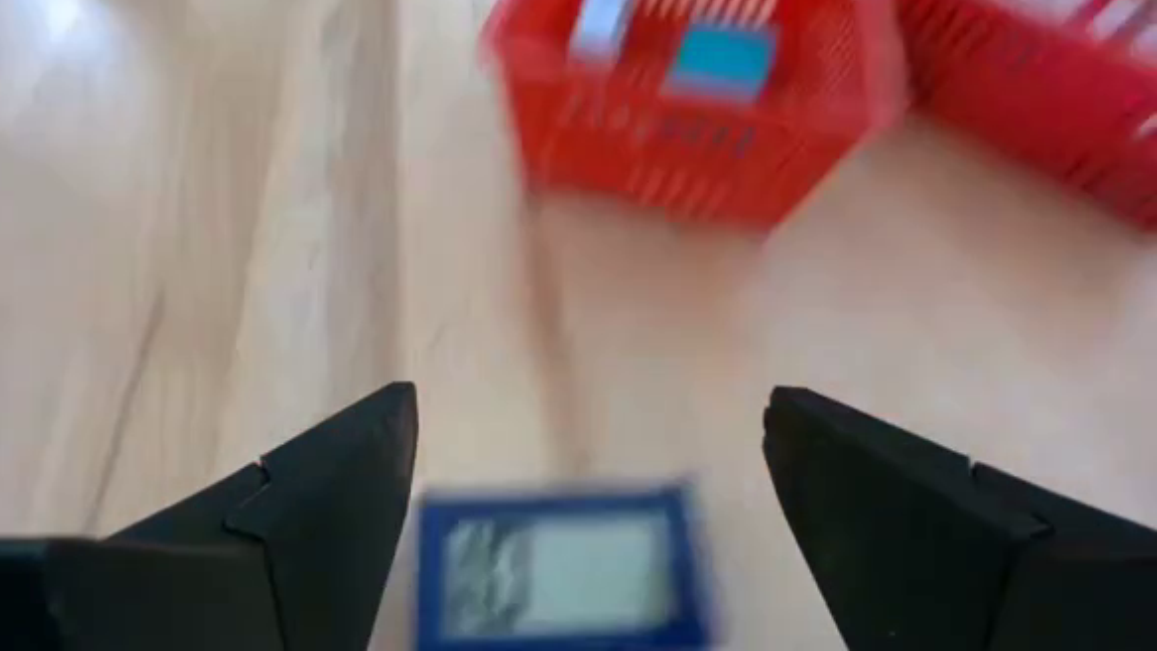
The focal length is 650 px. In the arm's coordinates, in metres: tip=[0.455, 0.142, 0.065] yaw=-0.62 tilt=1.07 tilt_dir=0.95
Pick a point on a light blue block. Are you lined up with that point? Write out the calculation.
Light blue block: pixel (723, 64)
Going straight down, the gripper lands at: (571, 527)
Error right in the picture ≈ 0.067 m
Error up in the picture ≈ 0.174 m
Picture right, in the arm's axes = (cos(yaw), sin(yaw)) = (cos(-0.62), sin(-0.62)) = (0.814, -0.581)
Picture up, in the arm's axes = (-sin(yaw), cos(yaw)) = (0.581, 0.814)
Move = error right × picture right + error up × picture up = 0.067 × (0.814, -0.581) + 0.174 × (0.581, 0.814) = (0.156, 0.103) m
Goal = tip + move = (0.455, 0.142) + (0.156, 0.103) = (0.611, 0.245) m
Distance to move = √(0.156² + 0.103²) = 0.187 m
Lined up (within 0.02 m)? 0.187 ≥ 0.02, so no
